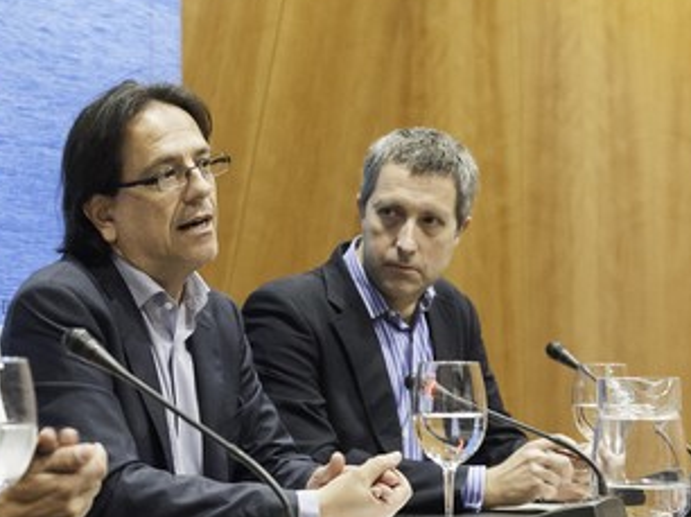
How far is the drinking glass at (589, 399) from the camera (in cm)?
308.0
